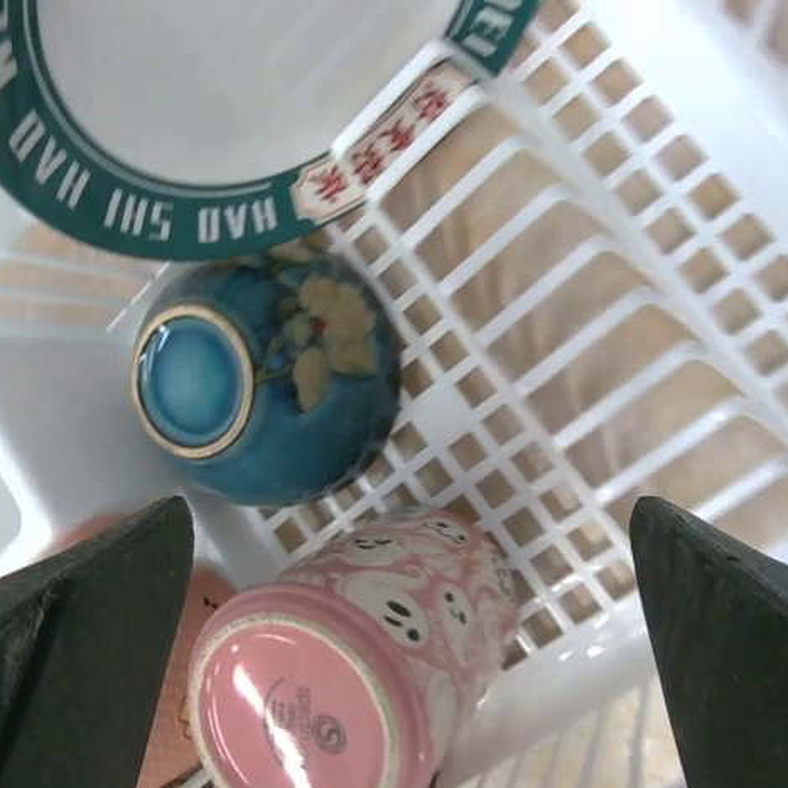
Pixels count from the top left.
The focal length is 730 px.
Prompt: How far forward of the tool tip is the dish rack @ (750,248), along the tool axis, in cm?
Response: Approximately 14.5 cm.

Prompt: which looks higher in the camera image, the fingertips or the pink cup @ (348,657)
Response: The fingertips.

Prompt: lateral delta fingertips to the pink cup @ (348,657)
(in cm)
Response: Left 2.0 cm.

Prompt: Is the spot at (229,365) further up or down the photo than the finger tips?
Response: Up.

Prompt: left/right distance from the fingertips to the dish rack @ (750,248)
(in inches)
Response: Right 5.0 in.

